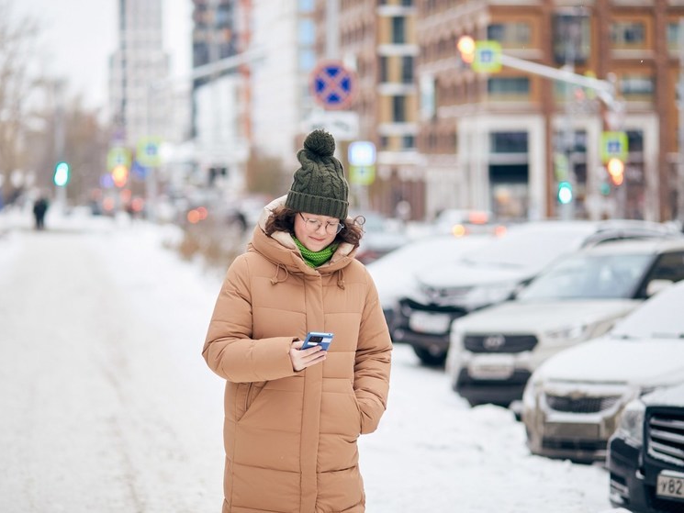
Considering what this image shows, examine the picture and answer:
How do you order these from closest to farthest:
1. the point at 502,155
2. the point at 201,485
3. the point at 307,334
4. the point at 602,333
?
the point at 307,334 → the point at 201,485 → the point at 602,333 → the point at 502,155

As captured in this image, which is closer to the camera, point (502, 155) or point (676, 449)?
point (676, 449)

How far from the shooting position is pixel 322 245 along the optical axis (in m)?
4.83

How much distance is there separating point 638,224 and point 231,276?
49.0 feet

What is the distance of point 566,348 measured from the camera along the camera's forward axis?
12.5m

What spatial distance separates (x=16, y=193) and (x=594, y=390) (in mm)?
63631

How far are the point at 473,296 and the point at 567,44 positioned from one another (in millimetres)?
59716

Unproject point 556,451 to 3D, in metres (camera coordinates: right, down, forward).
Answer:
(1.49, 1.35, 9.72)

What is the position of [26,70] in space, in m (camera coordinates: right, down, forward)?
(-11.28, -6.65, 50.03)

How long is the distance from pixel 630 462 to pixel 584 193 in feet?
226

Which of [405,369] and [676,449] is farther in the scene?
[405,369]

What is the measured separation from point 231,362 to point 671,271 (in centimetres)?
955

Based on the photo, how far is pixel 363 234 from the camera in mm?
5023

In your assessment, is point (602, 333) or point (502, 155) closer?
point (602, 333)

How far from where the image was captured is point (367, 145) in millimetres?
26781

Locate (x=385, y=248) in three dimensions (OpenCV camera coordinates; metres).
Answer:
(0.99, -0.19, 32.00)

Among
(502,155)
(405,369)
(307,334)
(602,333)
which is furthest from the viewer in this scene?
(502,155)

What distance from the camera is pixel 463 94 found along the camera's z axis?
79440mm

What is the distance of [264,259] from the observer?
4.83m

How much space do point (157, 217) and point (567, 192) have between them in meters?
40.3

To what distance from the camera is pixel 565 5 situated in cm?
7475

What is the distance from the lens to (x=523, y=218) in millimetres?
73753

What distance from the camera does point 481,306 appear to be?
1645cm
